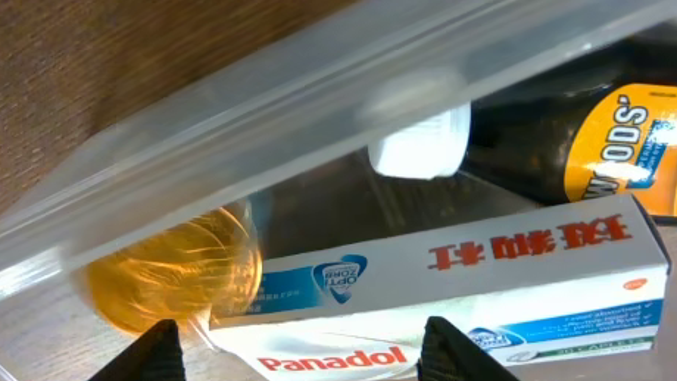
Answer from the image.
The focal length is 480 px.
estimated 3D distance, the spot at pixel column 610, row 119 to the spot at pixel column 543, row 191: 2.4 cm
camera range to the spot at pixel column 610, row 119: 11.9 cm
depth to the spot at pixel column 252, row 294: 15.0 cm
